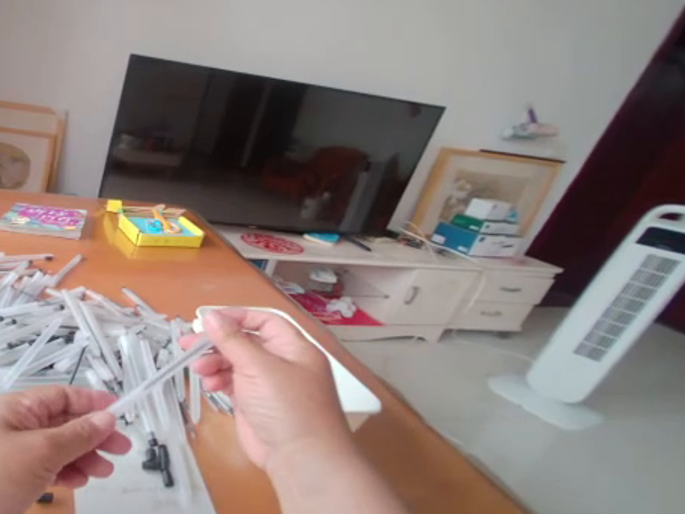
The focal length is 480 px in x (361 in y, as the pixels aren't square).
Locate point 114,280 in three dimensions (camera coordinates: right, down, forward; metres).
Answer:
(-0.332, 0.058, 0.690)

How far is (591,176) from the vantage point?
3607 millimetres

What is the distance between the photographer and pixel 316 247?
2.102m

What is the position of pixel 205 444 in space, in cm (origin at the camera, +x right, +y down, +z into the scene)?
(-11.7, 21.9, 43.9)

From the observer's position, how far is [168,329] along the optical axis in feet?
1.797

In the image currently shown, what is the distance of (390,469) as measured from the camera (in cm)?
53.1

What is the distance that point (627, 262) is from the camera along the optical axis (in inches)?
86.62

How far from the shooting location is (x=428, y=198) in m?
2.794

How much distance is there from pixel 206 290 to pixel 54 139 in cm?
125.0

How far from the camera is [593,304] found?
232.1 cm

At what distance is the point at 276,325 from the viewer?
1.260 ft

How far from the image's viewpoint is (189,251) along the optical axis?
3.022ft

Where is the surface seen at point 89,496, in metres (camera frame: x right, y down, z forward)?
(-0.176, 0.236, 0.339)
